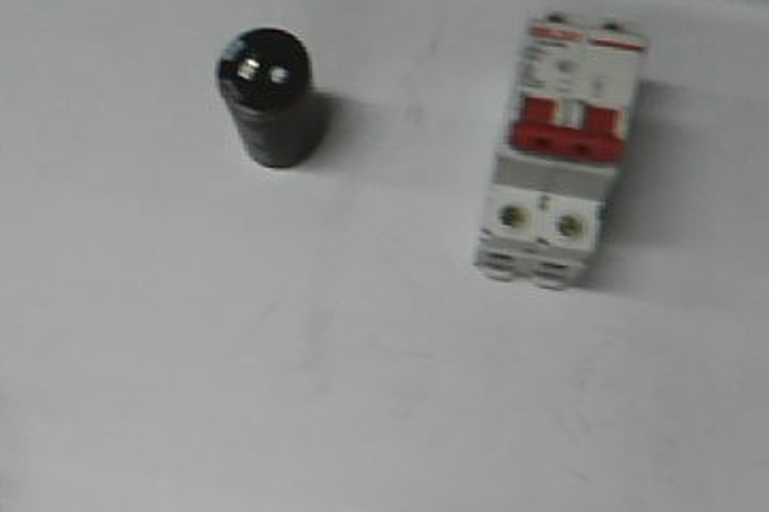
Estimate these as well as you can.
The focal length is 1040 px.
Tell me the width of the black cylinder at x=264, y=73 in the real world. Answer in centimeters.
~2.7 cm.
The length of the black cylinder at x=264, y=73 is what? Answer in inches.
~1.9 in.
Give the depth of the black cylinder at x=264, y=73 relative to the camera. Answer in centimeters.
~33.2 cm.
